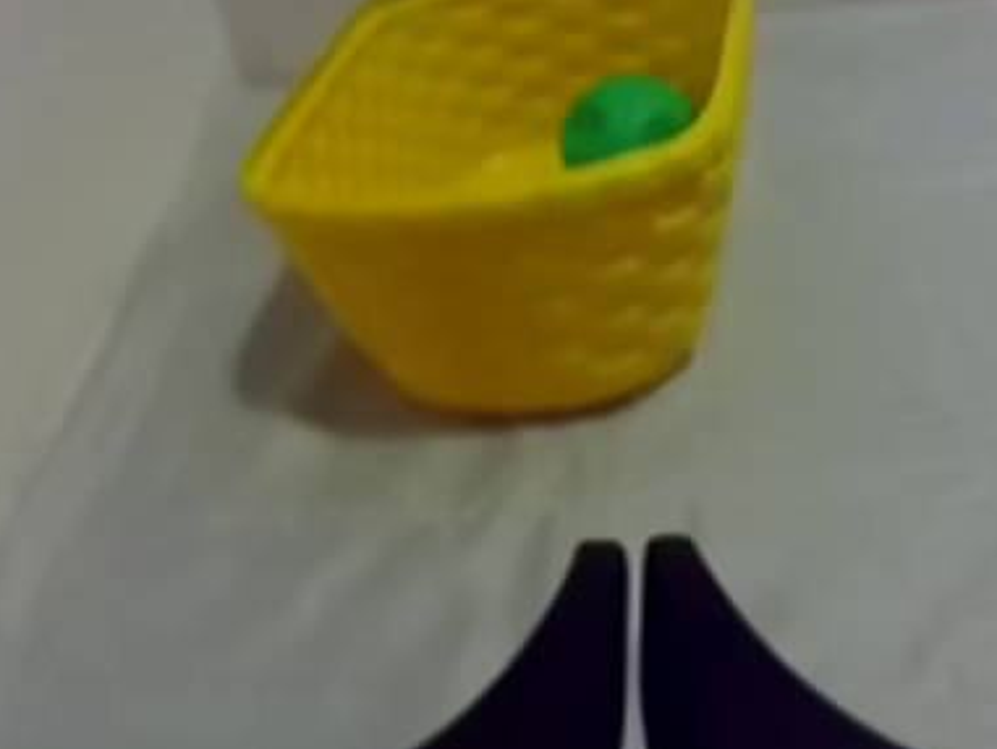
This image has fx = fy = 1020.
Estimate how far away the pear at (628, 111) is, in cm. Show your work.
Real span ≈ 6.1 cm
Edges: (563, 132), (682, 94)
Span in the image = √((682 - 563)² + (132 - 94)²) = 125 px
Distance from the camera = focal length · real span / span in the image = 1020 · 6.1 / 125 = 49.8 cm
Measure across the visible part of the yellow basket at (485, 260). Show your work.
Real span ≈ 18.8 cm
Edges: (242, 183), (734, 183)
Span in the image = 734 - 242 = 492 px
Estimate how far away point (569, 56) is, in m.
0.526
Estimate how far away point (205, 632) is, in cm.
35.9
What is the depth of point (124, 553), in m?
0.397
